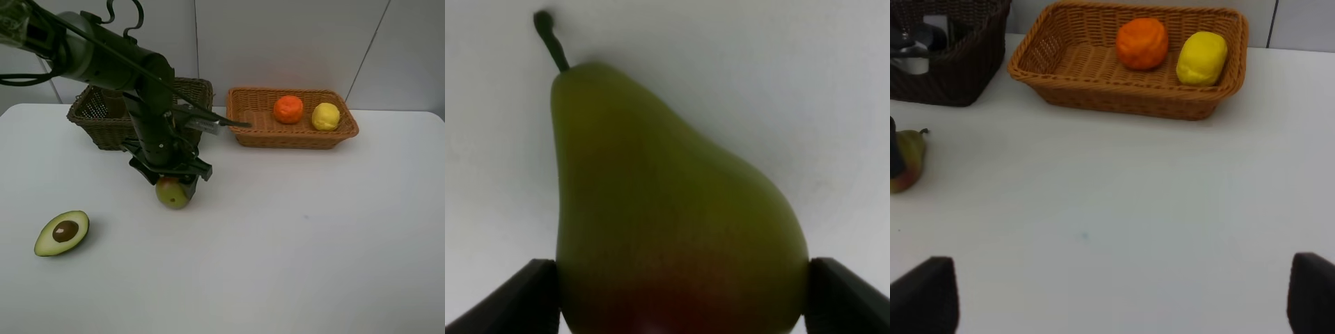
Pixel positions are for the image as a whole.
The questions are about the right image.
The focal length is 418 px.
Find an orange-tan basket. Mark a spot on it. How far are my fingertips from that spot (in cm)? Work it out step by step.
Where the fingertips would meet: at (1127, 277), depth ≈ 12.0 cm
Orange-tan basket: at (1126, 101), depth ≈ 53.2 cm
Forward = object depth - fingertip depth = 53.2 - 12.0 = 41.2 cm
Right of the fingertips ≈ 1.5 cm
Down from the fingertips ≈ -11.8 cm
Distance = √(forward² + right² + down²) = √(41.2² + 1.5² + (-11.8)²) = 42.9 cm
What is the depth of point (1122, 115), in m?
0.568
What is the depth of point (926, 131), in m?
0.577
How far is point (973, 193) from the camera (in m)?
0.498
